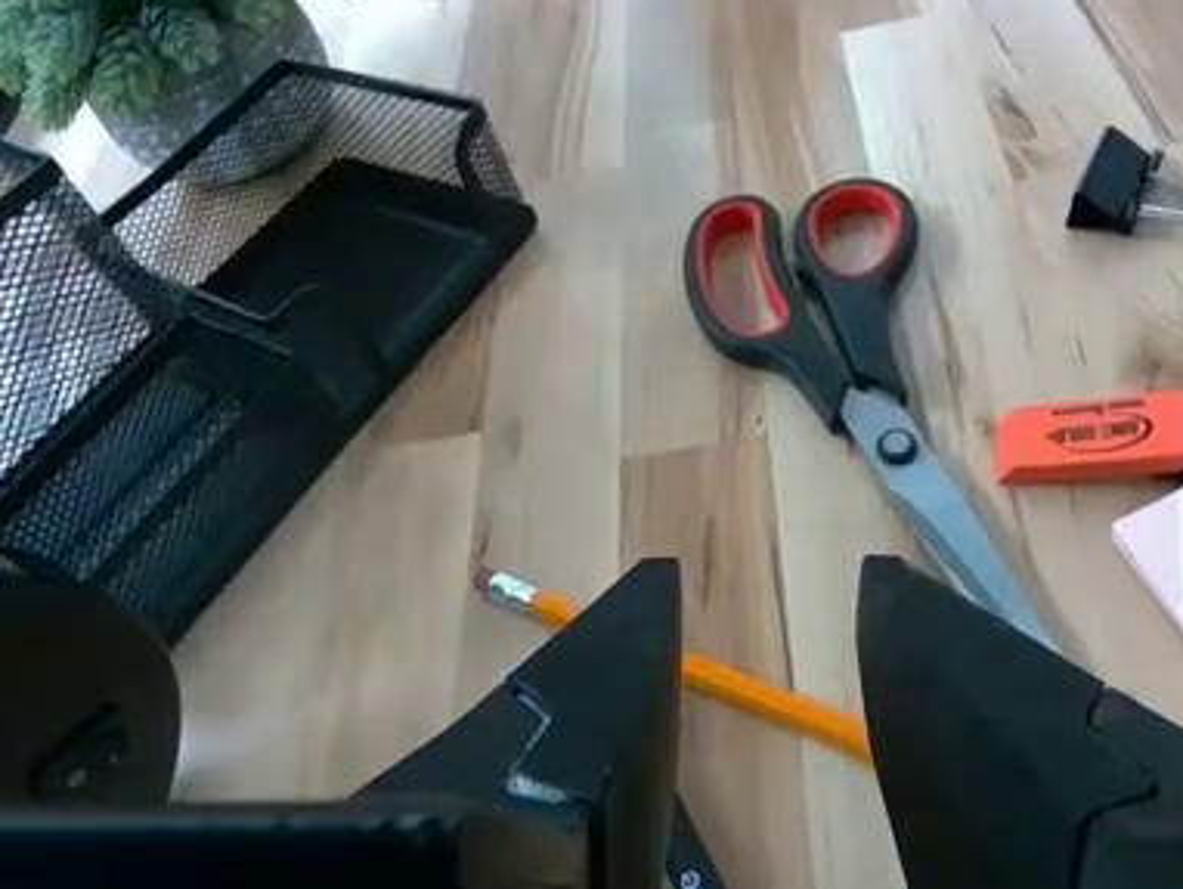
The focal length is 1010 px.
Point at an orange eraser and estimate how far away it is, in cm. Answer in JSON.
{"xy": [1128, 438], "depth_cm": 24.7}
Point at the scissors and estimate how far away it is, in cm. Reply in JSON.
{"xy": [837, 363], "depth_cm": 28.4}
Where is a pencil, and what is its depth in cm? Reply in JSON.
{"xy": [797, 710], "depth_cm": 23.3}
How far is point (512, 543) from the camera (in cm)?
28.4
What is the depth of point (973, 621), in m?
0.09
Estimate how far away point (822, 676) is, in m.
0.24
